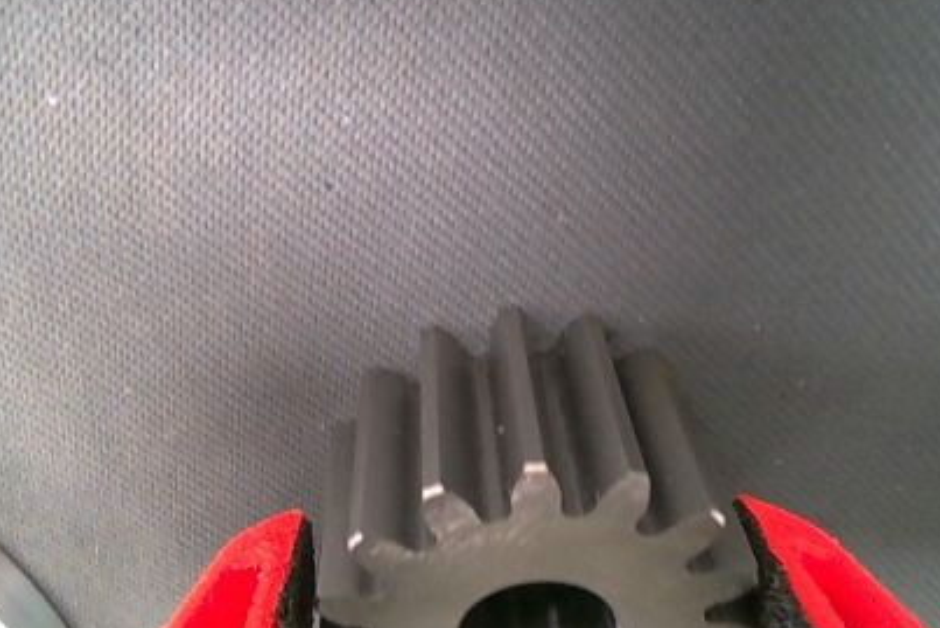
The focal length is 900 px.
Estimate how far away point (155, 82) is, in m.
0.083
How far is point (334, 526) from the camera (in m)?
0.087
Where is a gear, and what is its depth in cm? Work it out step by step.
Position in the image: (535, 573)
Edges: (323, 535), (735, 535)
Size in pixels = 735 - 323 = 412 px
Real size ~ 3.8 cm
Distance from the camera = focal length * real size / size in pixels = 900 * 3.8 / 412 = 8.3 cm
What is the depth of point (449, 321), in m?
0.097
